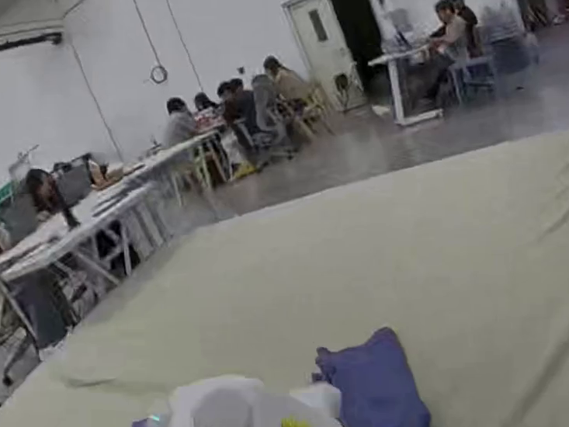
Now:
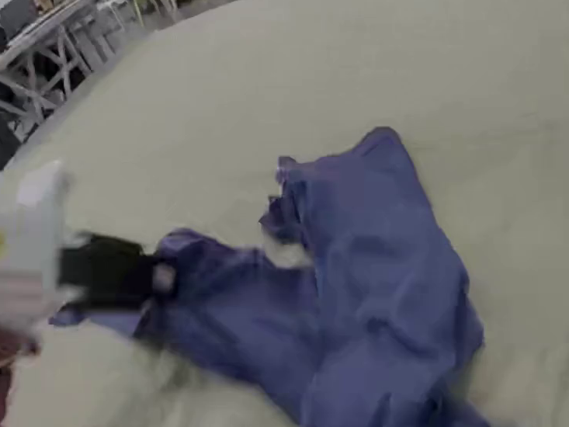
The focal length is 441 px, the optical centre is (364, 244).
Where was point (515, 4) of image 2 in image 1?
[484, 219]
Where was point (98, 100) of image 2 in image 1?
[159, 287]
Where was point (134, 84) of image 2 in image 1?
[193, 275]
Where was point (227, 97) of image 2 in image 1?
[274, 298]
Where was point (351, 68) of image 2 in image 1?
[365, 280]
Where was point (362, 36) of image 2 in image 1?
[373, 251]
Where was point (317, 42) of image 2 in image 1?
[340, 255]
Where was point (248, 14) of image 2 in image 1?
[285, 222]
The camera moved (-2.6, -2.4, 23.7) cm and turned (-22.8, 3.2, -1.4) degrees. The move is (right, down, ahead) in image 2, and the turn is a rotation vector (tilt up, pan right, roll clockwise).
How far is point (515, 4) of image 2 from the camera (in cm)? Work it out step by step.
Match in image 1: (484, 219)
Lens distortion: too large to triangulate
Depth: about 60.4 cm
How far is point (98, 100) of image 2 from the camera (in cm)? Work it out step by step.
Match in image 1: (159, 287)
Lens distortion: too large to triangulate
Depth: about 94.4 cm
